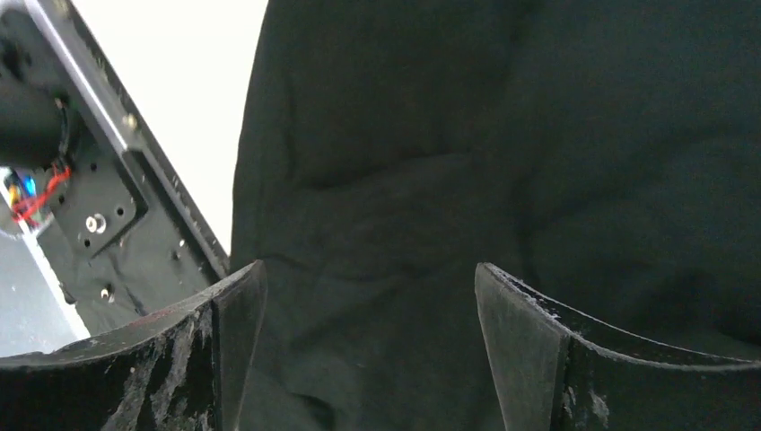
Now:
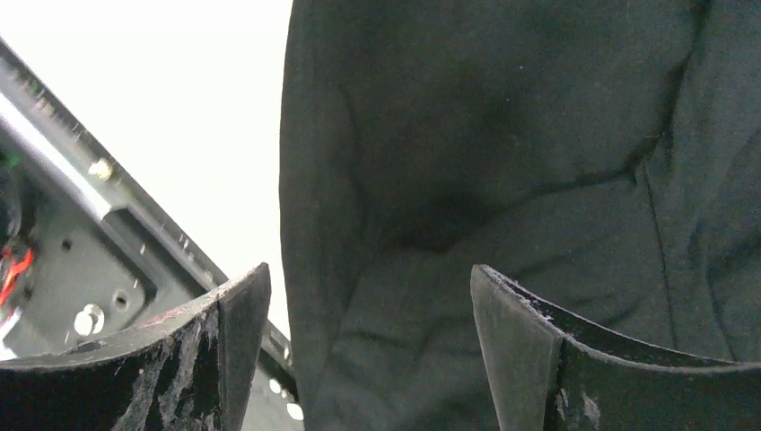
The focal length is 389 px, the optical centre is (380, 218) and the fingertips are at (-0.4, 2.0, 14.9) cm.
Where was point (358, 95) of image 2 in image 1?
[296, 79]
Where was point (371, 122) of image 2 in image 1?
[304, 98]
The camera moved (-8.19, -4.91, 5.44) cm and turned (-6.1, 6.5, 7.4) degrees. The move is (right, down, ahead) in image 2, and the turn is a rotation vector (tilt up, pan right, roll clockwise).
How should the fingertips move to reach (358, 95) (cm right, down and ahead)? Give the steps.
Same point in image 1: (296, 79)
Lens distortion: small
With the camera's turn undone = (296, 79) rotated by (6.1, -6.5, -7.4) degrees = (222, 41)
Shift in x = 222 - 358 = -136 px
Pixels from centre = 222 - 380 = -158 px
Depth = (focal length * move right - pixels from centre * move ahead) / shift = (389 * (-8.19) - (-158) * 5.44) / (-136) = (-3185.91 - (-859.52)) / (-136) = -2326.39 / (-136) = 17.1 cm
Right of the camera = (x - centre x) * depth / focal length = (358 - 380) * 17.1 / 389 = -1.0 cm
Down from the camera = (y - centre y) * depth / focal length = (95 - 218) * 17.1 / 389 = -5.4 cm
Offset = (right, down, depth) - fingertips = (-1.0, -5.4, 17.1) - (-0.4, 2.0, 14.9) = (-0.6, -7.4, 2.2) cm
Between the fingers? no
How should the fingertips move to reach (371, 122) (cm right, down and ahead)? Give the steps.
Same point in image 1: (304, 98)
Lens distortion: small
With the camera's turn undone = (304, 98) rotated by (6.1, -6.5, -7.4) degrees = (234, 61)
Shift in x = 234 - 371 = -137 px
Pixels from centre = 234 - 380 = -146 px
Depth = (focal length * move right - pixels from centre * move ahead) / shift = (389 * (-8.19) - (-146) * 5.44) / (-137) = (-3185.91 - (-794.24)) / (-137) = -2391.67 / (-137) = 17.5 cm
Right of the camera = (x - centre x) * depth / focal length = (371 - 380) * 17.5 / 389 = -0.4 cm
Down from the camera = (y - centre y) * depth / focal length = (122 - 218) * 17.5 / 389 = -4.3 cm
Offset = (right, down, depth) - fingertips = (-0.4, -4.3, 17.5) - (-0.4, 2.0, 14.9) = (0.0, -6.3, 2.6) cm
Between the fingers? no
